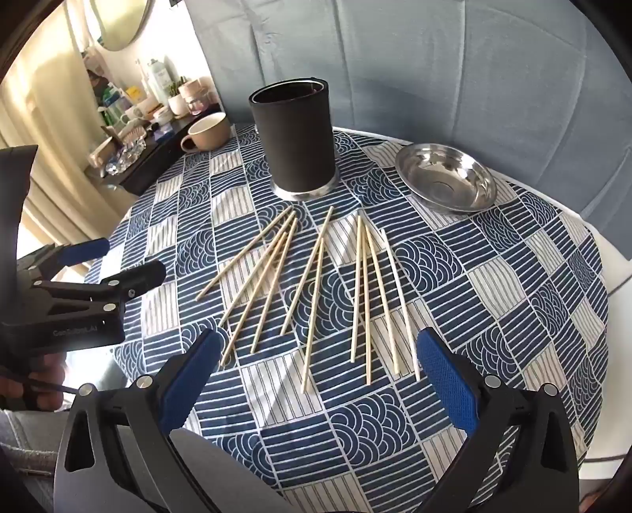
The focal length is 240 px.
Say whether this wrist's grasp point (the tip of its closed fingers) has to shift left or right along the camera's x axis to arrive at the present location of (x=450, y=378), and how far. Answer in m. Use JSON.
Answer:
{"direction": "right", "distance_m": 0.052}

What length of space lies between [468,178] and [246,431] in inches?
18.72

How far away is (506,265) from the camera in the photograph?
260 mm

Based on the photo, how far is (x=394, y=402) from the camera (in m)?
0.21

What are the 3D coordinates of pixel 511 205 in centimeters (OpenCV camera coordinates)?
(34.0, -9.9, 31.2)

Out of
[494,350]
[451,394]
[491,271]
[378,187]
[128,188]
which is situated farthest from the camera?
[128,188]

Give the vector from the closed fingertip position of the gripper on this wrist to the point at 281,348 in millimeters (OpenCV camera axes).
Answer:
(-38, 58, 124)

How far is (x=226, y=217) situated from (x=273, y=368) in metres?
0.25

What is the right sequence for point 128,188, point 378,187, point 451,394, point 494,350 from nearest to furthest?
1. point 451,394
2. point 494,350
3. point 378,187
4. point 128,188

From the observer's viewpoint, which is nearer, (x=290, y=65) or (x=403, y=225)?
(x=403, y=225)

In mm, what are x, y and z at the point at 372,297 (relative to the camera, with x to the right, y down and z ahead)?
(65, 40, 270)

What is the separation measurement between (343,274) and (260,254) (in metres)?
0.12

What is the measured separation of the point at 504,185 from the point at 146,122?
971 mm

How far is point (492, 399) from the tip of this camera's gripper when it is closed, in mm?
95

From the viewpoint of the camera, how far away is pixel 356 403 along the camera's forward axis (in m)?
0.21

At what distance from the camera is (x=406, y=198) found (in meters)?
0.35

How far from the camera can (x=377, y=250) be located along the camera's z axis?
0.997 ft

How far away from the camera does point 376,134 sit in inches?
17.18

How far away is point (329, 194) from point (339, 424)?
31.3 cm

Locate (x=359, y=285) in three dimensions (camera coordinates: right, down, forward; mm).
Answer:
(50, 27, 277)

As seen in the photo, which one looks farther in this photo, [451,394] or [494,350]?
[494,350]

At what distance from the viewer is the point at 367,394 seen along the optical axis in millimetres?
216

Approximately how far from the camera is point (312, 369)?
237 millimetres

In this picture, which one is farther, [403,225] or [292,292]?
[403,225]

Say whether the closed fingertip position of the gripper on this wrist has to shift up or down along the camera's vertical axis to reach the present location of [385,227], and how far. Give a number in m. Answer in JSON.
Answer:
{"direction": "up", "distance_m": 0.083}

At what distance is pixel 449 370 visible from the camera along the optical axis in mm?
79

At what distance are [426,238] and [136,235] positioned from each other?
0.52 metres
